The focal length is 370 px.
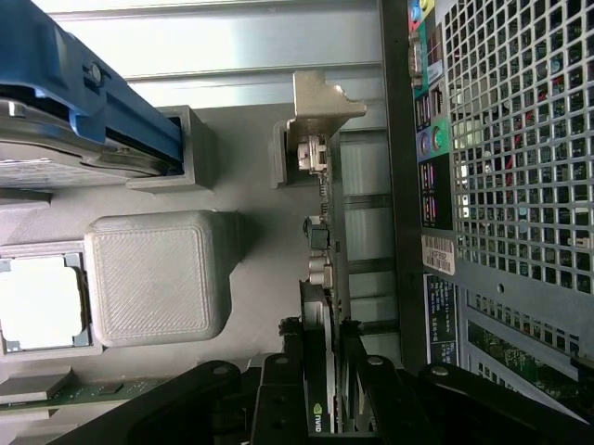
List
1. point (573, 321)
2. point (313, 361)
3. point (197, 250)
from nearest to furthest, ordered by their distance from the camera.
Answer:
point (197, 250), point (573, 321), point (313, 361)

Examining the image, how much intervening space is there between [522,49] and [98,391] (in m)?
0.254

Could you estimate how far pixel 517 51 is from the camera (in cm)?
12.1

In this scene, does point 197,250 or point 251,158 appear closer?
point 197,250

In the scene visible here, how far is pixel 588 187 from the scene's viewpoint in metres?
0.096

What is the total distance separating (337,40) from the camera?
0.217 meters

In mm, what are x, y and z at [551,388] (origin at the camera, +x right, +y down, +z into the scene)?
(90, 57, 127)

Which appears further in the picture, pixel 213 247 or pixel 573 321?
pixel 573 321

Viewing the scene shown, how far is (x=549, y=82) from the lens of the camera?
106mm

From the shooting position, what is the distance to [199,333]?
0.078 meters

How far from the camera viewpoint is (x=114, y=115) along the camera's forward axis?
0.102 metres

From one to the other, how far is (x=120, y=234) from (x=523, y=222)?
0.123 metres

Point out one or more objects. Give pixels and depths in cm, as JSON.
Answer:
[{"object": "blue carrier", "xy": [83, 87], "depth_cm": 8.4}, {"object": "thin card", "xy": [321, 270], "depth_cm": 15.0}]

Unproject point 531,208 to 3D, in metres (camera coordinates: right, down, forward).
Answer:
(0.077, -0.006, 0.119)

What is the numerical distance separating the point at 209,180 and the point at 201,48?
0.266ft

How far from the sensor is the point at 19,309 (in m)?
0.197

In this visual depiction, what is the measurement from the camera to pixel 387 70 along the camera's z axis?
20.4cm

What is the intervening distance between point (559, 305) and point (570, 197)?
3.3 cm
